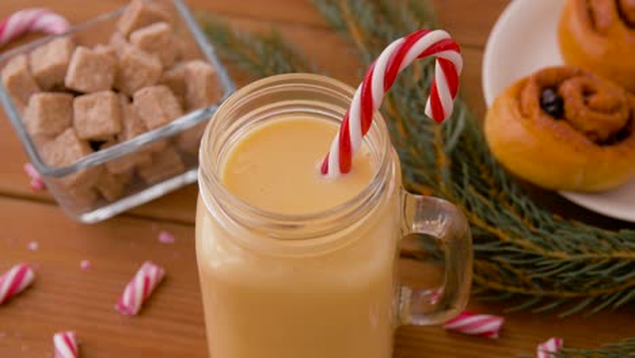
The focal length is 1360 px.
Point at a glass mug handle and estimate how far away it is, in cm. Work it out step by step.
Pixel: (455, 261)
Edges: (437, 198), (437, 323)
Span in the image = 323 - 198 = 125 px
Actual span ≈ 5.1 cm
Depth = focal length × actual span / span in the image = 1360 × 5.1 / 125 = 55.5 cm
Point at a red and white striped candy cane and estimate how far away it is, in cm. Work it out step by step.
Pixel: (386, 82)
Edges: (322, 164), (452, 40)
Span in the image = √((452 - 322)² + (164 - 40)²) = 180 px
Actual span ≈ 6.3 cm
Depth = focal length × actual span / span in the image = 1360 × 6.3 / 180 = 47.6 cm
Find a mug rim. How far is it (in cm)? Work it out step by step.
Pixel: (282, 219)
Edges: (200, 164), (394, 171)
Span in the image = √((394 - 200)² + (171 - 164)²) = 194 px
Actual span ≈ 7.0 cm
Depth = focal length × actual span / span in the image = 1360 × 7.0 / 194 = 49.1 cm
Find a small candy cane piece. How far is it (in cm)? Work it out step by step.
Pixel: (475, 324)
Edges: (445, 323), (502, 324)
Span in the image = √((502 - 445)² + (324 - 323)²) = 57 px
Actual span ≈ 2.6 cm
Depth = focal length × actual span / span in the image = 1360 × 2.6 / 57 = 62.0 cm
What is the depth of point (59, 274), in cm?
63.7
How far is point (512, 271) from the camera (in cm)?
62.1
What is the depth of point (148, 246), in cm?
64.7
